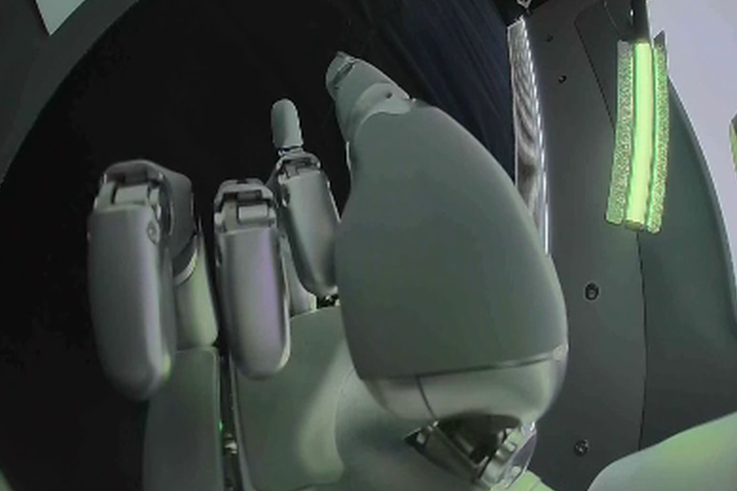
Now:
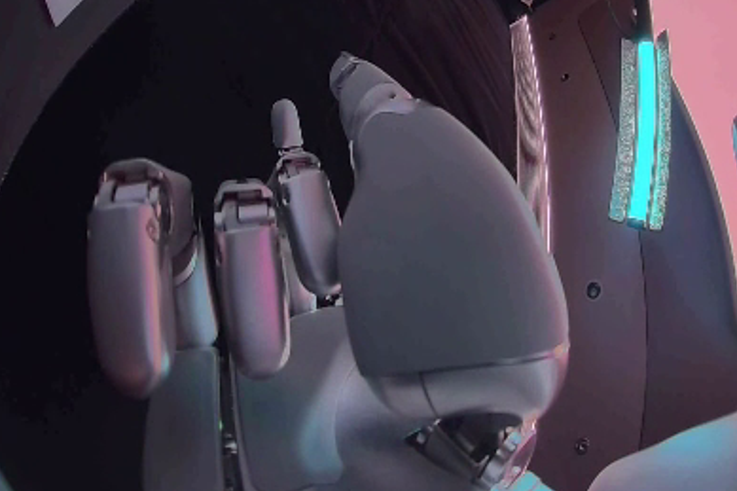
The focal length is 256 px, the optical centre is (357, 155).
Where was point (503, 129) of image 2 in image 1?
[500, 132]
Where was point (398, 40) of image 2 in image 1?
[395, 44]
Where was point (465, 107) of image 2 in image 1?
[462, 109]
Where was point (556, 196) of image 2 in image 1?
[554, 197]
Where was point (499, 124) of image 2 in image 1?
[496, 126]
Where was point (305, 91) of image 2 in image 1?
[305, 93]
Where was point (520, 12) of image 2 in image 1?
[517, 14]
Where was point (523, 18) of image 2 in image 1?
[521, 20]
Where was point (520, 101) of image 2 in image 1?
[517, 103]
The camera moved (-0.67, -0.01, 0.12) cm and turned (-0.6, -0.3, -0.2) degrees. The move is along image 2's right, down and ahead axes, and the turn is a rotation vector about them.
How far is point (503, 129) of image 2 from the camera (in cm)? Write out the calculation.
Same point in image 1: (500, 132)
Lens distortion: too large to triangulate
Depth by eye ~ 176.4 cm
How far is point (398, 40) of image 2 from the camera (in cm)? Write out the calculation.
Same point in image 1: (395, 44)
Lens distortion: too large to triangulate
Depth by eye ~ 102.6 cm
